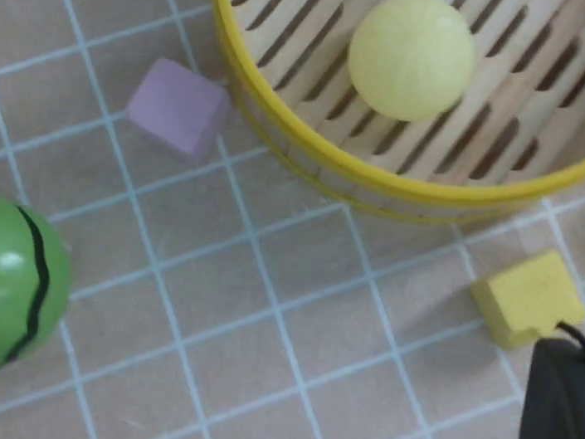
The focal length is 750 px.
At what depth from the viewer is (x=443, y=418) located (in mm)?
356

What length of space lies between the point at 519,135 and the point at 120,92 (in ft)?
0.623

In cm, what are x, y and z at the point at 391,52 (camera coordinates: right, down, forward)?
(4.2, -7.0, 31.5)

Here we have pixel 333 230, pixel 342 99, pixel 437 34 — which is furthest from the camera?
pixel 333 230

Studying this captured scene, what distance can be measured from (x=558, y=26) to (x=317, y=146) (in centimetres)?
13.9

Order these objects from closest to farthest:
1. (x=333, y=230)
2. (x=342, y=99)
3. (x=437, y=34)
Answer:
(x=437, y=34)
(x=342, y=99)
(x=333, y=230)

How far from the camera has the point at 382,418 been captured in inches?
13.95

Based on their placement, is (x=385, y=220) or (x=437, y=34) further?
(x=385, y=220)

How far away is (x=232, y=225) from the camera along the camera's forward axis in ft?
1.187

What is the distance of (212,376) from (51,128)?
0.142 meters

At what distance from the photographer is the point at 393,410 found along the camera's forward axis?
13.98 inches

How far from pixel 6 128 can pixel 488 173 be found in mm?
229

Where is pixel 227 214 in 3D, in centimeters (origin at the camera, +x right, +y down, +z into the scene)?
(-3.1, -0.2, 36.2)

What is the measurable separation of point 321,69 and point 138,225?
0.114 m

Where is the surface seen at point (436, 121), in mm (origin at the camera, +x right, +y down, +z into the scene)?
(66, -45, 342)

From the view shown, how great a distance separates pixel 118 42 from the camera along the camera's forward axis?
1.209 feet

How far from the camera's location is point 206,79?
33.3 cm

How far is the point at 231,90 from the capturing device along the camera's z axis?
355 millimetres

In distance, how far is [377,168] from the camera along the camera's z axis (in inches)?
12.02

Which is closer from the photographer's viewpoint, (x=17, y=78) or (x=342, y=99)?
(x=342, y=99)

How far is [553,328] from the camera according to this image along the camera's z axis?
0.330 meters

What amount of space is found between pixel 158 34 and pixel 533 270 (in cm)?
21.1
